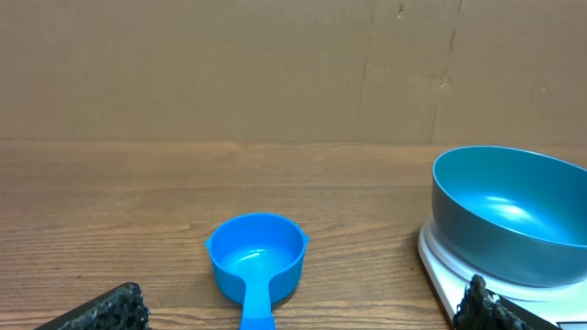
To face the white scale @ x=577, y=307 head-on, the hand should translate 23.1 cm right and 14.7 cm down.
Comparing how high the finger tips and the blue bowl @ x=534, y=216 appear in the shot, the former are lower.
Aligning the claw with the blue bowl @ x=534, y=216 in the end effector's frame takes 24.4 cm right and 11.5 cm down.
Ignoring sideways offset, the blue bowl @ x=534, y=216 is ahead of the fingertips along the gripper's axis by 23.5 cm.
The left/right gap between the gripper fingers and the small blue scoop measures 5.3 cm left.
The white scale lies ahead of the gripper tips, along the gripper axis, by 13.8 cm.
